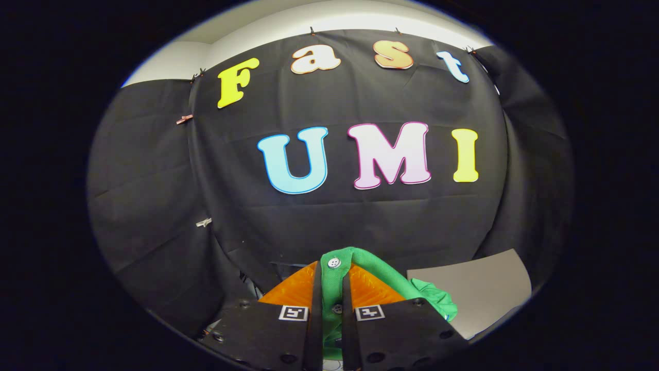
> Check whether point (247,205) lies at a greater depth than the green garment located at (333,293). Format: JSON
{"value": true}
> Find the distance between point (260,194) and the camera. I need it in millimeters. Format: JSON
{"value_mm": 770}
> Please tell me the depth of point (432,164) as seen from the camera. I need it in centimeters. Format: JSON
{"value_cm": 64.9}
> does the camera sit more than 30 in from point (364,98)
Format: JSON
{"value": false}
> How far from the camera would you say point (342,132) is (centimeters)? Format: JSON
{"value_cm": 65.3}
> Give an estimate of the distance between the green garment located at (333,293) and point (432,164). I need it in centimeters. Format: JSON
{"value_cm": 74.0}
